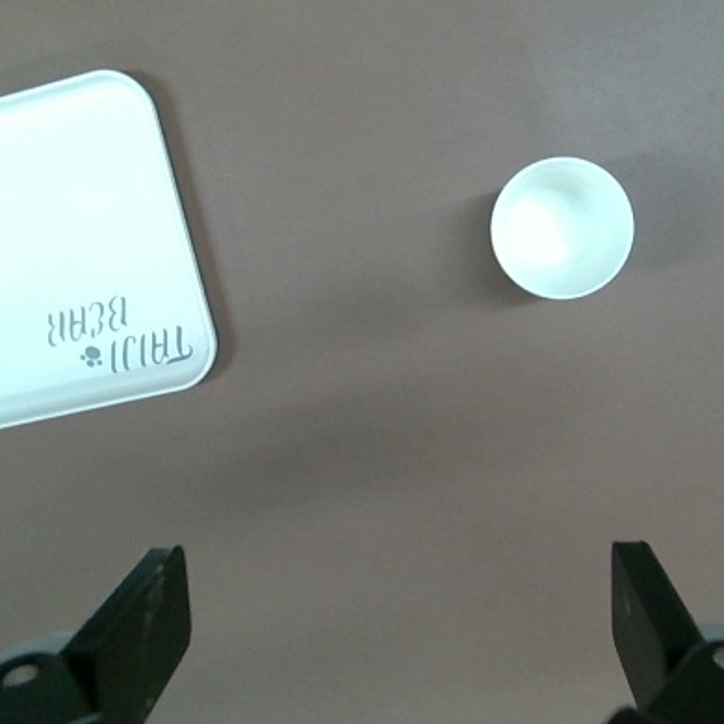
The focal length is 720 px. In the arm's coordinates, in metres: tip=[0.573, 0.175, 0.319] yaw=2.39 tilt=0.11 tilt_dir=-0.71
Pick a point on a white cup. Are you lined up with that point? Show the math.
White cup: pixel (563, 225)
Where the gripper would land: (479, 323)
Error right in the picture ≈ 0.054 m
Error up in the picture ≈ 0.065 m
Picture right, in the arm's axes = (cos(yaw), sin(yaw)) = (cos(2.39), sin(2.39)) = (-0.731, 0.683)
Picture up, in the arm's axes = (-sin(yaw), cos(yaw)) = (-0.683, -0.731)
Move = error right * picture right + error up * picture up = 0.054 * (-0.731, 0.683) + 0.065 * (-0.683, -0.731) = (-0.084, -0.011) m
Goal = tip + move = (0.573, 0.175) + (-0.084, -0.011) = (0.489, 0.164) m
Distance to move = sqrt((-0.084)^2 + (-0.011)^2) = 0.085 m
Lined up (within 0.02 m)? 0.085 >= 0.02, so no
